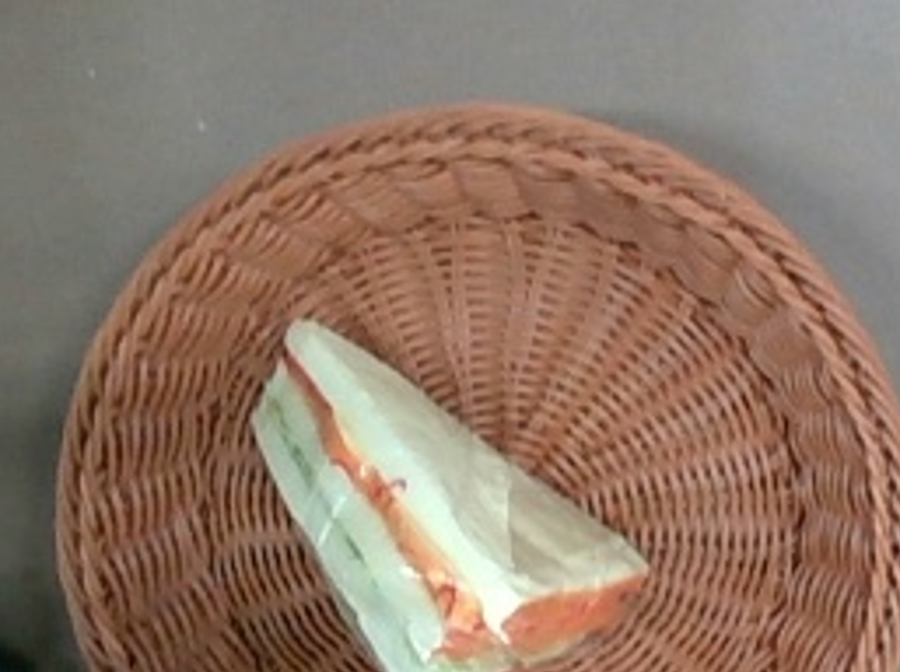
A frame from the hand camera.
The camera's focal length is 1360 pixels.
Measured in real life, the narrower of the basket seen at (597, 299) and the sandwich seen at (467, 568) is the sandwich.
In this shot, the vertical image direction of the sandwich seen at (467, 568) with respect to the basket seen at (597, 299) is down.
